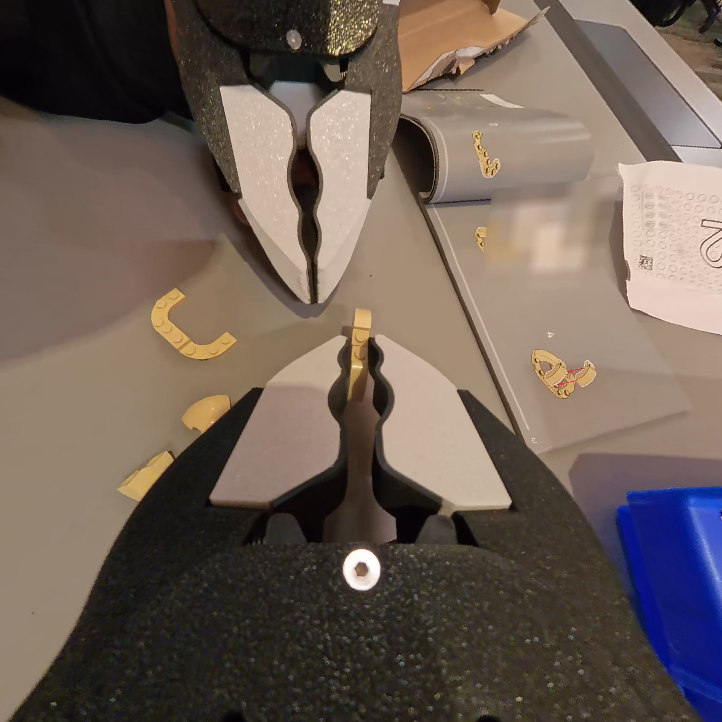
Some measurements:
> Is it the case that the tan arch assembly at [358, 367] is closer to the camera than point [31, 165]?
yes
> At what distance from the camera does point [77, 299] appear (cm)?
16.3 centimetres
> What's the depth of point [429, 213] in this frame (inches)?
8.7 inches
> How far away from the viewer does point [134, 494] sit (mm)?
128 millimetres
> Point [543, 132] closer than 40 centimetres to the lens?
yes
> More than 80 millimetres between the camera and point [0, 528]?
yes
